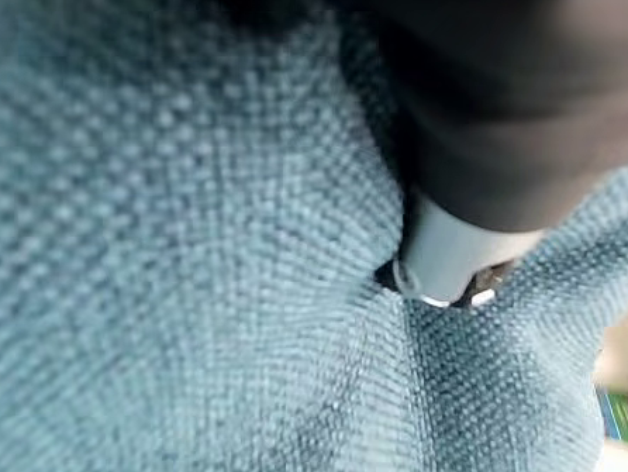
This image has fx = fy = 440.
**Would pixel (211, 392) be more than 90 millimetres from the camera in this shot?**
No.

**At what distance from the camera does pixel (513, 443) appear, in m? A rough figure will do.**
0.09 metres.

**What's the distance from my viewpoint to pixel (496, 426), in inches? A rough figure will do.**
4 inches.

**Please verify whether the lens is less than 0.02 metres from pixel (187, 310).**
No.

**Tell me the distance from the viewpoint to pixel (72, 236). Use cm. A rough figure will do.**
5 centimetres.

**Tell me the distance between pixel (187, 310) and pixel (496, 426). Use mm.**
72 millimetres.

